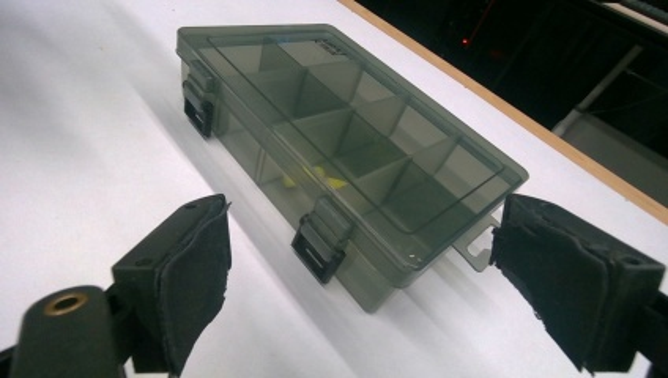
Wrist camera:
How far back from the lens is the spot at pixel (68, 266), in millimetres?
140 millimeters
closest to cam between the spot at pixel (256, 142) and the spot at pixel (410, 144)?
the spot at pixel (256, 142)
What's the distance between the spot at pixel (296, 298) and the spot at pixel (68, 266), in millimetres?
96 millimeters
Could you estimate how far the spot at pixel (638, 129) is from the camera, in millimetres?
1496 millimeters
